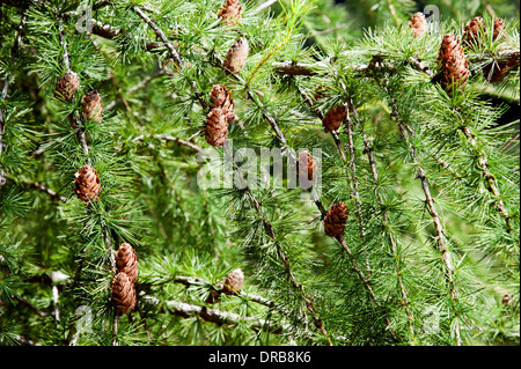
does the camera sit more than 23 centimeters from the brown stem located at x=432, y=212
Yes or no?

yes

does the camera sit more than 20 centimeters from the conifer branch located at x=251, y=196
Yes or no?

yes

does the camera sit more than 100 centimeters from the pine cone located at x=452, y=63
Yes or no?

no

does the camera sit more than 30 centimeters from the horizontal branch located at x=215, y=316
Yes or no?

yes

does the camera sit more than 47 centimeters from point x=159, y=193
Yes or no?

yes

